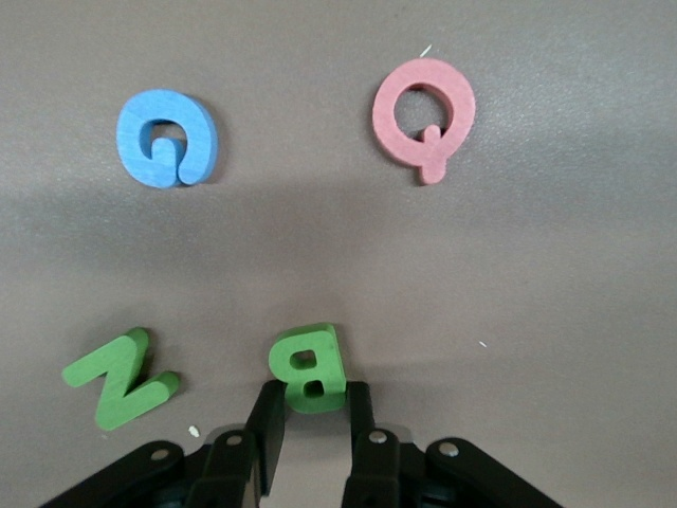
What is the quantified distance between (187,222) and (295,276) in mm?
43

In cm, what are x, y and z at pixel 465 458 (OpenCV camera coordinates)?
(3.2, 5.2, 10.4)

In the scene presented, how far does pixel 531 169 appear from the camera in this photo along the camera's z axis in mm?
139

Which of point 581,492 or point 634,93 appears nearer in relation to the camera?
point 634,93

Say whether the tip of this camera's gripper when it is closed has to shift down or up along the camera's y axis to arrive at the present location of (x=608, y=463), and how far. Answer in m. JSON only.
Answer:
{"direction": "down", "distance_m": 0.022}

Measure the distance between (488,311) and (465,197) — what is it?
43 millimetres

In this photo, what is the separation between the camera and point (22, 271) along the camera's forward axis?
0.493ft

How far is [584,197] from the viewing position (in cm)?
14.1

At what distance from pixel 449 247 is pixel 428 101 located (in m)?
0.050

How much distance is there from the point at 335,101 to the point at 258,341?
0.090m

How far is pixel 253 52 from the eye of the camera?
0.134 m

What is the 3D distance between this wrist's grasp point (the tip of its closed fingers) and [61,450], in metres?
0.104

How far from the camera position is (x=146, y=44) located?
0.134 metres

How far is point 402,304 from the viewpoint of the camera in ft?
0.490

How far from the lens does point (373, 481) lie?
3.58 inches

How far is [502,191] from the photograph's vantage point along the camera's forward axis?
0.141 meters

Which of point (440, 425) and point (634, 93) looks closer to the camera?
point (634, 93)

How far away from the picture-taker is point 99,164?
0.466 ft

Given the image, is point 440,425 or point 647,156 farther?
point 440,425

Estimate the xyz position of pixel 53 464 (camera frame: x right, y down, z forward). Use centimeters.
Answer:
(-11.8, 8.5, 16.6)

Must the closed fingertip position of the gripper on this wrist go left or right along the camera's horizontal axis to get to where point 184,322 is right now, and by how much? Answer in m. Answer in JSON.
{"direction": "left", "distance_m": 0.048}

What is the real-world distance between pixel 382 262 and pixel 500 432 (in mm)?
82

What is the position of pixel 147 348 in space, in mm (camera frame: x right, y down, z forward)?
(-74, 35, 155)

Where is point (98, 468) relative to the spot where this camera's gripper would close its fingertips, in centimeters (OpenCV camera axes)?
(-8.8, 2.7, 0.2)

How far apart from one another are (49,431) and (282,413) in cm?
9.6
